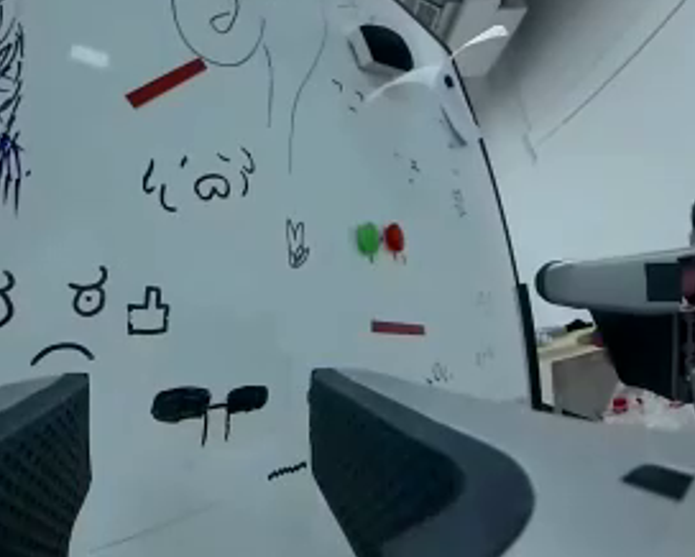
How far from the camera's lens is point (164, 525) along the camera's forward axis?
0.180m

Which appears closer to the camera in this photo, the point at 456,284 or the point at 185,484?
the point at 185,484

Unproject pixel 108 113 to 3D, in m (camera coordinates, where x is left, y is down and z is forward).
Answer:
(0.130, -0.091, 0.173)

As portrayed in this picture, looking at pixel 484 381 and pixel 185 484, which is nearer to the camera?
pixel 185 484

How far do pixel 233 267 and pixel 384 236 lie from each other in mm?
200

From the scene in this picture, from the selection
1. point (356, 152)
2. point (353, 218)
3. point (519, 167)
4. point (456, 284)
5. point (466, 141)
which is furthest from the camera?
point (519, 167)

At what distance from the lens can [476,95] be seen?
3892mm

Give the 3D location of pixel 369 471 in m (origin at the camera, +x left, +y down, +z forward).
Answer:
(-0.006, 0.041, 0.084)

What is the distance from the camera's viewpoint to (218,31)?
10.08 inches

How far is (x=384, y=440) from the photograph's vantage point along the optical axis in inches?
3.11

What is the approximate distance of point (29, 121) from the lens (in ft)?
0.441

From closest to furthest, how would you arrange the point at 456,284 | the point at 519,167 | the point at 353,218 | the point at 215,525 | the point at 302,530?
the point at 215,525
the point at 302,530
the point at 353,218
the point at 456,284
the point at 519,167

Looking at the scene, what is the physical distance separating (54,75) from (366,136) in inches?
12.95

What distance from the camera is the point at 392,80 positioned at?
20.68 inches

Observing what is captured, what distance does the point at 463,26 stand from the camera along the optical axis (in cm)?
255.6

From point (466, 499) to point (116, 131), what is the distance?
0.218 meters

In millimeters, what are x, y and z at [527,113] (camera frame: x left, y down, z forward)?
(-1645, -1333, 3287)

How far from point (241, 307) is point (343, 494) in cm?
16.3

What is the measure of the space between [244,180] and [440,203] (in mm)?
367

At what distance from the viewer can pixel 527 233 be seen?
3620mm

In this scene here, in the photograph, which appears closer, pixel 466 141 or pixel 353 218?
pixel 353 218

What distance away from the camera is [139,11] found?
0.195 meters

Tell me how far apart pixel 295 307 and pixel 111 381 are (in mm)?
141
